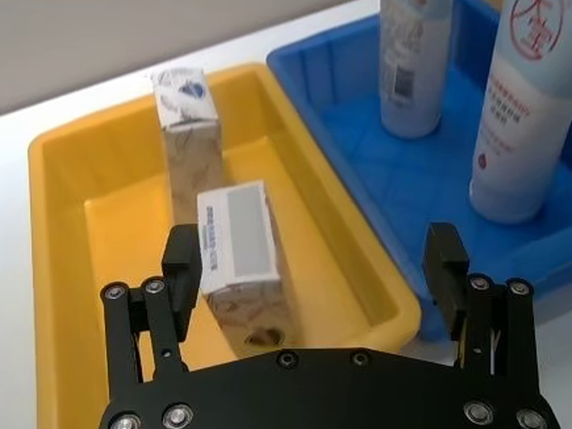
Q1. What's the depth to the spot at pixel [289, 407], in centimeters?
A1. 10.8

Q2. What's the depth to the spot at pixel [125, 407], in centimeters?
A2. 11.1

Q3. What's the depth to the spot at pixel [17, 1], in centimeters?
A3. 43.5

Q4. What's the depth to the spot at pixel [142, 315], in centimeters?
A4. 15.5

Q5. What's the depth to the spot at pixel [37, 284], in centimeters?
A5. 29.2

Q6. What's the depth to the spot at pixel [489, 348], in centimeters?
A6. 13.7

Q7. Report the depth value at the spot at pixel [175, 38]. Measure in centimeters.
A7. 52.7

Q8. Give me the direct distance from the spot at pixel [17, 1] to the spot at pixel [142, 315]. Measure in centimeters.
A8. 39.9

